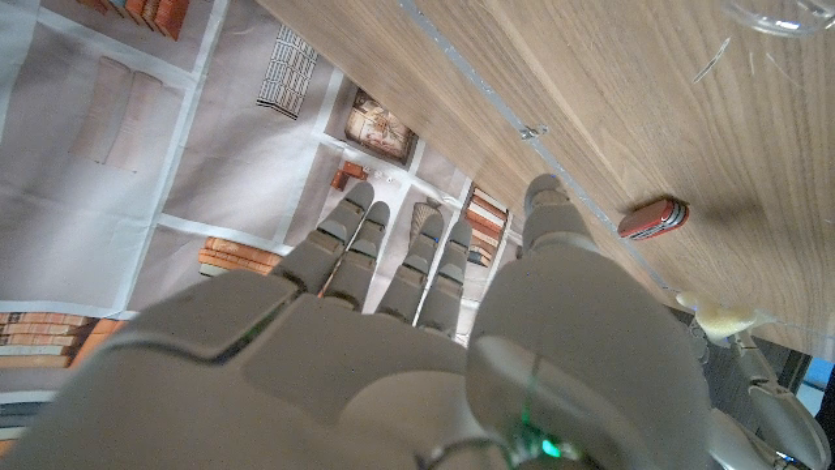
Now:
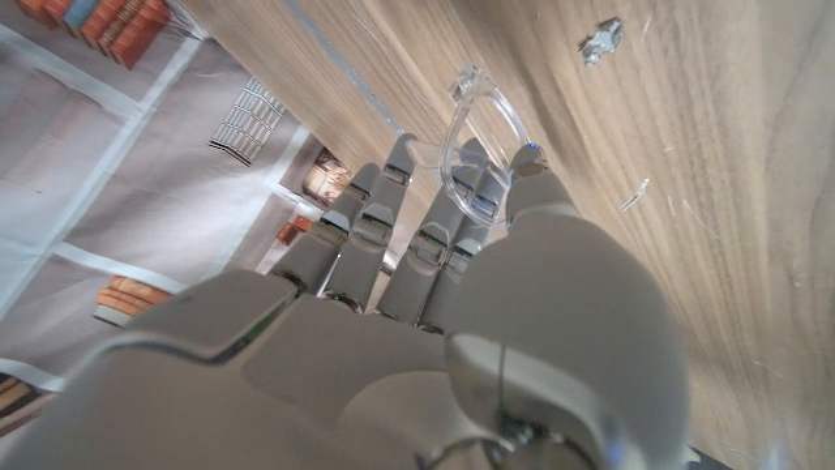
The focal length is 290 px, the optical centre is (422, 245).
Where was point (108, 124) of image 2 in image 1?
[172, 99]
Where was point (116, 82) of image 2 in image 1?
[168, 56]
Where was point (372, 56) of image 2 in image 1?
out of view
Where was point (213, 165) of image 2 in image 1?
[265, 124]
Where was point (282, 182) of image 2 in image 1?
[327, 130]
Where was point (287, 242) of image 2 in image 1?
[341, 188]
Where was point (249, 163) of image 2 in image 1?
[296, 117]
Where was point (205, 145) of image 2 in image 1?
[254, 105]
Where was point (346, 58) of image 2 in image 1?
out of view
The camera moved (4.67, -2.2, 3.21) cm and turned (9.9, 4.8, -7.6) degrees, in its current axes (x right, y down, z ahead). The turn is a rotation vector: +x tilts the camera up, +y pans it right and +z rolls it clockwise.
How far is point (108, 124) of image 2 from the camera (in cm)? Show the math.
Match in image 1: (172, 99)
Lens distortion: small, but non-square pixels can throw off triangulation
Depth by eye ≈ 39.2 cm
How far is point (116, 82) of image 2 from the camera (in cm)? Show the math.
Match in image 1: (168, 56)
Lens distortion: small, but non-square pixels can throw off triangulation
Depth by eye ≈ 39.0 cm
